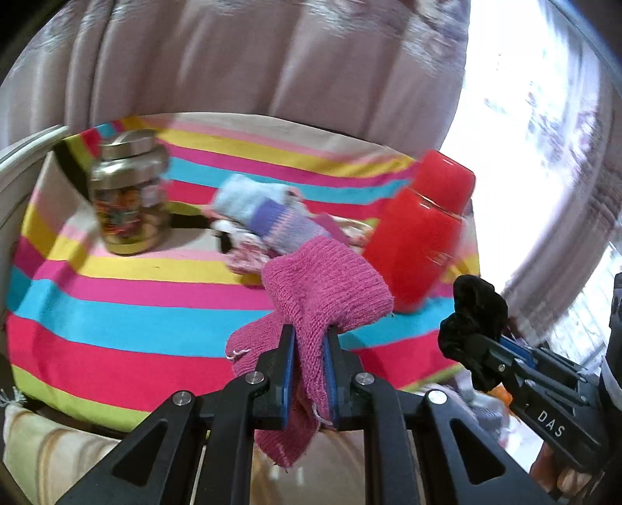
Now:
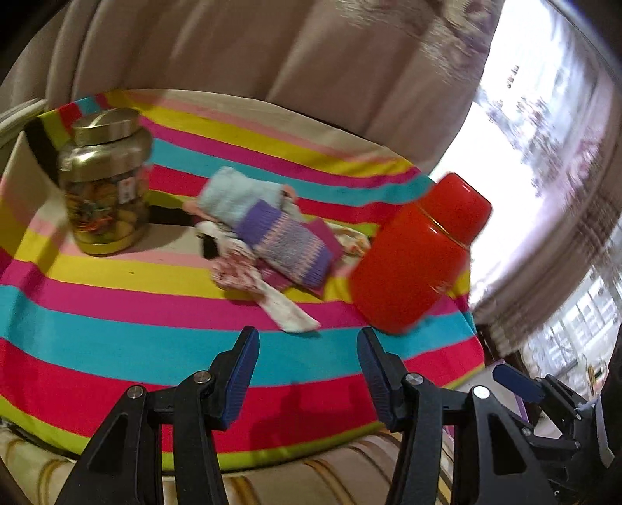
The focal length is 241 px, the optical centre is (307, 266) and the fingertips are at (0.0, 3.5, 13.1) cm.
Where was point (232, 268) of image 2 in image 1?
[244, 254]
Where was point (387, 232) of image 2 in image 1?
[385, 217]
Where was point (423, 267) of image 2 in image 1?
[419, 241]
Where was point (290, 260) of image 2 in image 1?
[297, 247]
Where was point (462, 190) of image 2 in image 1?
[445, 164]
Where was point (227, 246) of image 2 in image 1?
[240, 239]
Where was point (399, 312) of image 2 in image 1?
[406, 289]
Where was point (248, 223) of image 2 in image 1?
[258, 219]
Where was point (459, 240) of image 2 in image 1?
[450, 211]
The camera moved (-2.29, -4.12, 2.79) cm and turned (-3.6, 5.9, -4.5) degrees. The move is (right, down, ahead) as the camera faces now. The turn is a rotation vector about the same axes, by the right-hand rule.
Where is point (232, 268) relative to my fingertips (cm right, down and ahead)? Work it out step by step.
Match in image 1: (244, 254)
Lens distortion: small
With the camera's turn undone = (244, 254) rotated by (3.6, -5.9, 4.5) degrees = (218, 232)
Disparity in y = 232 − 268 = -36 px
Pixels from centre = 232 − 266 = -34 px
Depth = (focal length × move down − pixels from centre × move ahead) / disparity = (241 × (-4.12) − (-34) × 2.79) / (-36) = (-992.92 − (-94.86)) / (-36) = -898.06 / (-36) = 24.9 cm
Right of the camera ≈ -8.0 cm
Down from the camera ≈ 0.2 cm
From the fingertips = (right, down, depth) − fingertips = (-8.0, 0.2, 24.9) − (0.0, 3.5, 13.1) = (-8.0, -3.3, 11.8) cm
Between the fingers? no
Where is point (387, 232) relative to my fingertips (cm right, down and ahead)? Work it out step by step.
Match in image 1: (385, 217)
Lens distortion: small
With the camera's turn undone = (385, 217) rotated by (3.6, -5.9, 4.5) degrees = (363, 208)
Disparity in x = 363 − 387 = -24 px
Pixels from centre = 363 − 307 = 56 px
Depth = (focal length × move right − pixels from centre × move ahead) / disparity = (241 × (-2.29) − 56 × 2.79) / (-24) = (-551.89 − 156.24) / (-24) = -708.13 / (-24) = 29.5 cm
Right of the camera ≈ 10.3 cm
Down from the camera ≈ -4.3 cm
From the fingertips = (right, down, depth) − fingertips = (10.3, -4.3, 29.5) − (0.0, 3.5, 13.1) = (10.3, -7.8, 16.4) cm
Between the fingers? no
